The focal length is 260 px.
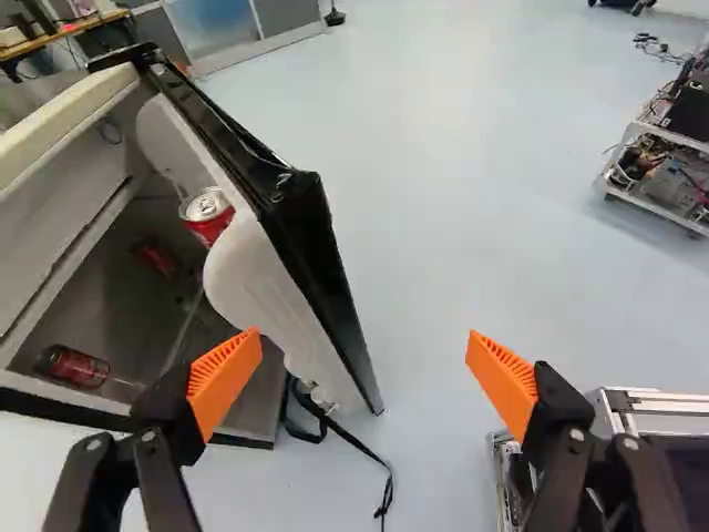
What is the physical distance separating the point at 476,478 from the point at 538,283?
69.2cm

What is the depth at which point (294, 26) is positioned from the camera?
313.6 cm

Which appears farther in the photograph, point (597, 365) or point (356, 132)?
point (356, 132)

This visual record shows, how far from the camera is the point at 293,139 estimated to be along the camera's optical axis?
1.838 meters

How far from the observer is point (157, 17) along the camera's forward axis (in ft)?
7.582

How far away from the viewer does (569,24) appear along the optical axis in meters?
2.613

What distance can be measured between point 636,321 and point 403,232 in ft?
2.919

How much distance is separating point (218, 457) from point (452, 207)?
1308 millimetres

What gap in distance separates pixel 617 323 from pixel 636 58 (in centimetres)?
270.2

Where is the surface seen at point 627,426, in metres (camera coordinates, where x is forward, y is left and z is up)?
(0.266, -0.274, -0.153)

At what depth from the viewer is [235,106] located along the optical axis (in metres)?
2.284

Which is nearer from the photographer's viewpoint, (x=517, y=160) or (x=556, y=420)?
(x=556, y=420)

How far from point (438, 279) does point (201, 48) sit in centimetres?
358.2

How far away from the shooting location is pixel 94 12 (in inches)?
73.59

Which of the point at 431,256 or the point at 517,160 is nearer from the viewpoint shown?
the point at 431,256

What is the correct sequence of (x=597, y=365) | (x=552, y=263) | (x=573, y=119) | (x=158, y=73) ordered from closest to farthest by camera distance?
1. (x=158, y=73)
2. (x=597, y=365)
3. (x=552, y=263)
4. (x=573, y=119)

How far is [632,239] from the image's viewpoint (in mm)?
1049

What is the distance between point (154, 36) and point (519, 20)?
379.5 centimetres

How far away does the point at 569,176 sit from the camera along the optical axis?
4.278 ft

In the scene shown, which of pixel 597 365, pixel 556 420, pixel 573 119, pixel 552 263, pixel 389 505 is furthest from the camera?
pixel 573 119

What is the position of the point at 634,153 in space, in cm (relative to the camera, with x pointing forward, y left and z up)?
(105.2, -111.2, 52.6)

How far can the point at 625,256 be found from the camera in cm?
101.0

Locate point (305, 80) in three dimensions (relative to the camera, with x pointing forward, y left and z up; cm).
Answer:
(245.1, 57.9, 188.7)
